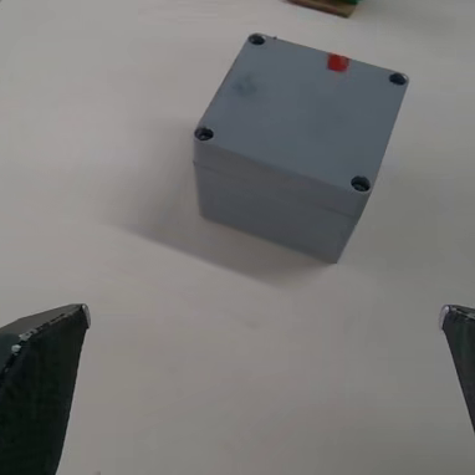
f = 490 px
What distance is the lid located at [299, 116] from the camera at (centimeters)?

20.4 cm

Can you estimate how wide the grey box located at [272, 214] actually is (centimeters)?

7.5 cm

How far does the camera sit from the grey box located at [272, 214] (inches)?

8.8 in

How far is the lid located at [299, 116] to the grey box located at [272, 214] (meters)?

0.044 m

